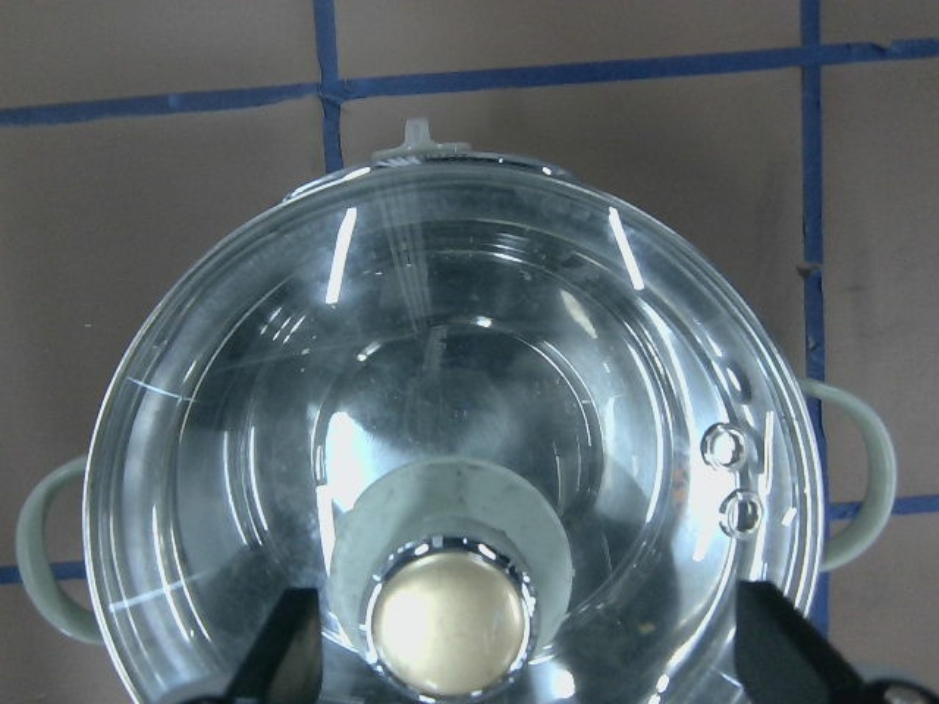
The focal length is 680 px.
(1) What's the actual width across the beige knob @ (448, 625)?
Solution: Approximately 0.037 m.
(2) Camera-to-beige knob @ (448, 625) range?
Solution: Approximately 0.165 m.
